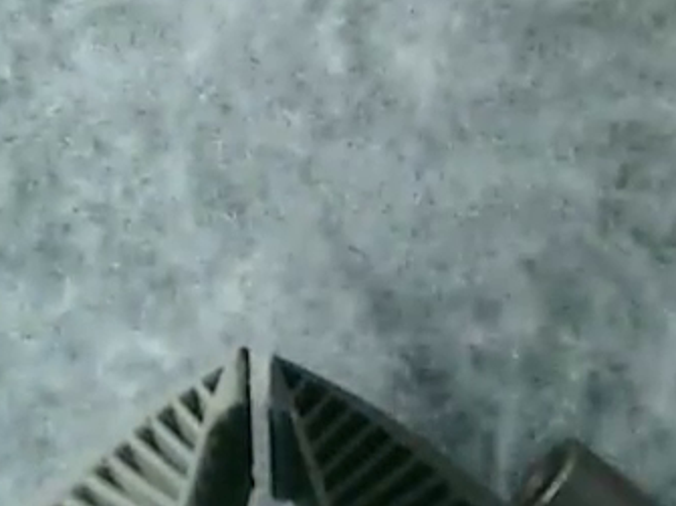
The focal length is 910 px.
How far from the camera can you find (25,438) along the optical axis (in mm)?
145

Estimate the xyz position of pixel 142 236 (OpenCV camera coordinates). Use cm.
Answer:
(-3.2, -0.3, 14.8)

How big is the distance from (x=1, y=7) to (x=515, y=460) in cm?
11.3

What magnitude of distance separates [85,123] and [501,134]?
69 mm

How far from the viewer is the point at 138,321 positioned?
14.6 cm

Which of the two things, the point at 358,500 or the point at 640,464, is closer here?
the point at 358,500

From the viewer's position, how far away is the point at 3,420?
145 mm

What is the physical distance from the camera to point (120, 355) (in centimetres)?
14.6

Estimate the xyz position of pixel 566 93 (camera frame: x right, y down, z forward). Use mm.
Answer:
(38, -27, 152)

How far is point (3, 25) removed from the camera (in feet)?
0.507

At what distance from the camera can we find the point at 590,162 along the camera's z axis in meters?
0.150

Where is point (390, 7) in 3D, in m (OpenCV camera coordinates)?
(0.009, -0.042, 0.155)

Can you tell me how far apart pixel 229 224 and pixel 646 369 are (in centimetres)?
7.1

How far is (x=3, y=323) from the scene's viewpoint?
0.148 meters

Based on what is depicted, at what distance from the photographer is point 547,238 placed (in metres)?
0.149

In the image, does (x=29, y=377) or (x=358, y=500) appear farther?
(x=29, y=377)

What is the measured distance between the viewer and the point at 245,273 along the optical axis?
0.482ft

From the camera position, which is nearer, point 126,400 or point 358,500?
point 358,500

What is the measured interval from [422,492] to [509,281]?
55mm

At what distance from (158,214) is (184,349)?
0.023 m

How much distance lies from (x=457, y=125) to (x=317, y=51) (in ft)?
0.087
